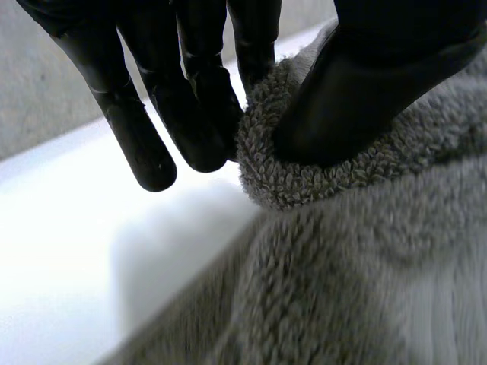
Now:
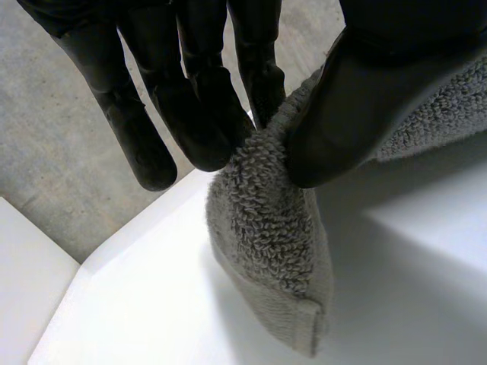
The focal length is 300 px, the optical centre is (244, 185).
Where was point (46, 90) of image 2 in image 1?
out of view
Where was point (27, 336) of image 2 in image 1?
out of view
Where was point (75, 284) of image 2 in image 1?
out of view
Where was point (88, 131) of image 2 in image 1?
out of view
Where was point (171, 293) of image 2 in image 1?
out of view
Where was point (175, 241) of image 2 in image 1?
out of view
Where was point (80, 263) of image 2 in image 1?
out of view
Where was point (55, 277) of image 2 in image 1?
out of view
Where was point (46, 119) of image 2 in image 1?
out of view
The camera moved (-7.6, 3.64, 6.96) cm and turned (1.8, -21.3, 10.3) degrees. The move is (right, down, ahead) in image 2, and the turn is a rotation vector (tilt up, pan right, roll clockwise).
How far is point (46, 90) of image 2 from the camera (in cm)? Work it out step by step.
In image 1: out of view, so can't triangulate
Depth ≈ 48.4 cm
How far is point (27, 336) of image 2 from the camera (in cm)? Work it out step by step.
In image 1: out of view, so can't triangulate
Depth ≈ 35.4 cm
